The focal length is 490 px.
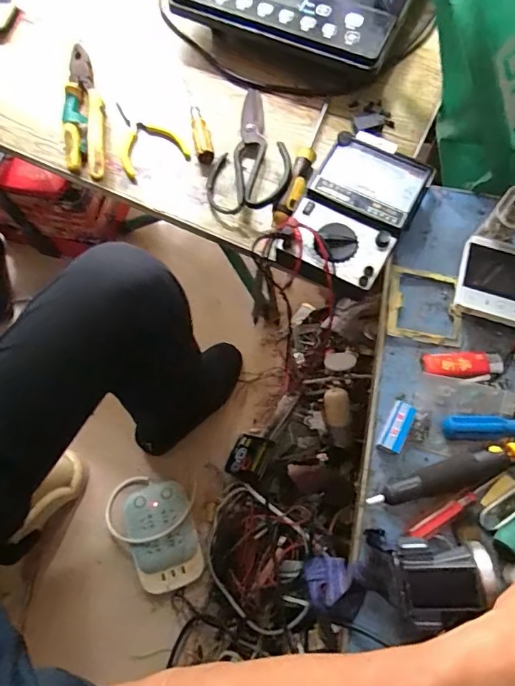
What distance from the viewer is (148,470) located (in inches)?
38.04

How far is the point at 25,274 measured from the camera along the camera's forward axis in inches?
42.65

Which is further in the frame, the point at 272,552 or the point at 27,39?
the point at 27,39

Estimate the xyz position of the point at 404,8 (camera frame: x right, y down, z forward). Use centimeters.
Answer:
(17.3, -39.3, 57.6)

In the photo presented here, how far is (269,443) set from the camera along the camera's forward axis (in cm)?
90.7

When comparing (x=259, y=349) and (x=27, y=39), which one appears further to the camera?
(x=27, y=39)

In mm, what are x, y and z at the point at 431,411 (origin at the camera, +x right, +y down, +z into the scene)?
(177, 70, 499)

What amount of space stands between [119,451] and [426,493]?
66.7 cm

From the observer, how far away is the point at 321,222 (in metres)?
0.521

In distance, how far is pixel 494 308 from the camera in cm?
50.0

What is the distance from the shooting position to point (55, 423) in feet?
1.706

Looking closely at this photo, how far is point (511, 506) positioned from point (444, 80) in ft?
1.650

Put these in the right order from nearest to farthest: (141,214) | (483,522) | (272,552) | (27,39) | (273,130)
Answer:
(483,522) → (273,130) → (272,552) → (141,214) → (27,39)

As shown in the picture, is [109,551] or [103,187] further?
[109,551]

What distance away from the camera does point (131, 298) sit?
54.4 cm

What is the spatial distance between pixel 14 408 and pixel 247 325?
23.03 inches

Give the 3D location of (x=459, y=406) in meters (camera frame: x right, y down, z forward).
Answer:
(0.206, 0.065, 0.500)

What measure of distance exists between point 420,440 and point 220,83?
1.676ft

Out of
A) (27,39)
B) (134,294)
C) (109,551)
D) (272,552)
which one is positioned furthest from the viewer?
(27,39)

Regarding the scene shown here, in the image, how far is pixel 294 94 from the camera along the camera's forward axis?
62.7 centimetres

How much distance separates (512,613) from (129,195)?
540 mm

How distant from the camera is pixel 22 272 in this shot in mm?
1082

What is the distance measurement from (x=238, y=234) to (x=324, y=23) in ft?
0.911
